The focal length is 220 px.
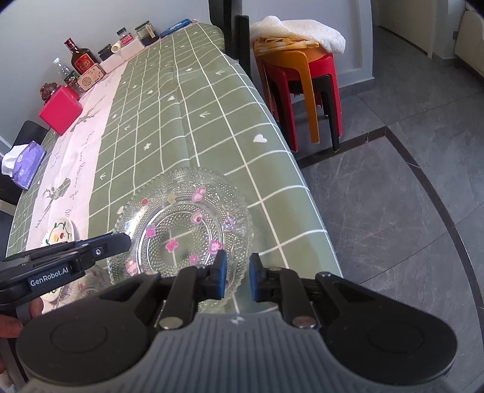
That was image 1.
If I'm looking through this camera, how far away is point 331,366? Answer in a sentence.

The camera is 1.5 inches from point 331,366.

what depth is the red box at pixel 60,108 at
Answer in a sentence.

I'd say 20.0 inches.

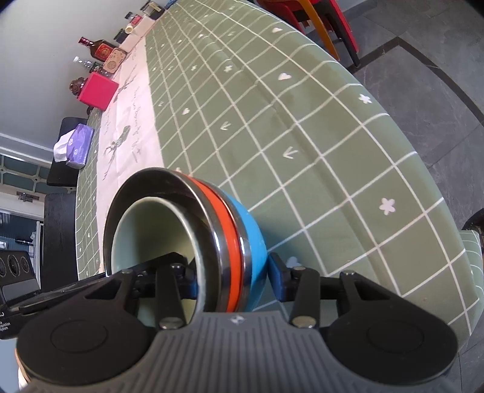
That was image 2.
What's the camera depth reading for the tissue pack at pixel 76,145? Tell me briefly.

Approximately 25.9 inches.

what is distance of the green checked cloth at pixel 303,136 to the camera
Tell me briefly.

Maybe 8.4 inches.

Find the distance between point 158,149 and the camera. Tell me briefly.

14.6 inches, roughly.

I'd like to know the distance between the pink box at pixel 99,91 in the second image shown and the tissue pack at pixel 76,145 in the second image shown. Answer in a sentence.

It's about 8.5 inches.

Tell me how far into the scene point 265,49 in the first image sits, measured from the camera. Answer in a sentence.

That's 25.7 inches.

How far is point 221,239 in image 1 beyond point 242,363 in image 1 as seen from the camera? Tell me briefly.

Roughly 5.3 inches.

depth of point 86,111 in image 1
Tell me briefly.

Roughly 21.7 inches from the viewpoint.

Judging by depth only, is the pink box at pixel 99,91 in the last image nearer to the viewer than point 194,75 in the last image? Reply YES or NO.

NO

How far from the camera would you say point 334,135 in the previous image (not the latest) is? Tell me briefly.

Somewhere near 38.5 inches.

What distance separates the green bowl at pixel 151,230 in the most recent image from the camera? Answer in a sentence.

It's about 6.1 inches away.

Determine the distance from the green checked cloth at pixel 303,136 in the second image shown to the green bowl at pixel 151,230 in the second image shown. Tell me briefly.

Close to 6.4 inches.

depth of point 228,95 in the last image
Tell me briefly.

11.4 inches or so.

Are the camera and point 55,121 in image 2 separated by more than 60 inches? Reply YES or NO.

NO

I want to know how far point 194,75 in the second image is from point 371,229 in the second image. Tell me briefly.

14.7 inches

